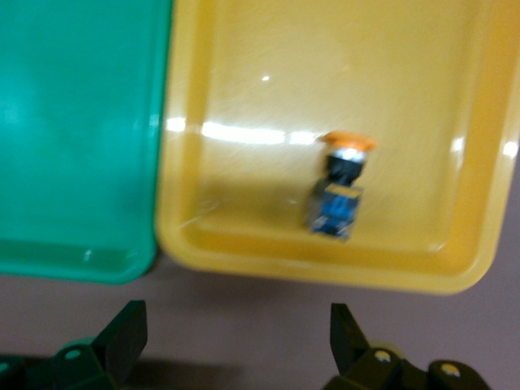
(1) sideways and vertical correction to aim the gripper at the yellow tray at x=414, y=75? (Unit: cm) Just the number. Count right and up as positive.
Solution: [+13.7, +14.7]
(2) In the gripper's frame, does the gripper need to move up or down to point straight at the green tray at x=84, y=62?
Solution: up
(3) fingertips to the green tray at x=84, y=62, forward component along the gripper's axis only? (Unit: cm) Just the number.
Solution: 10.2
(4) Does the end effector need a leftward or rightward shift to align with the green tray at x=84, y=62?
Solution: left
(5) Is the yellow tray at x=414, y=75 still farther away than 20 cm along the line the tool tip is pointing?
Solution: No
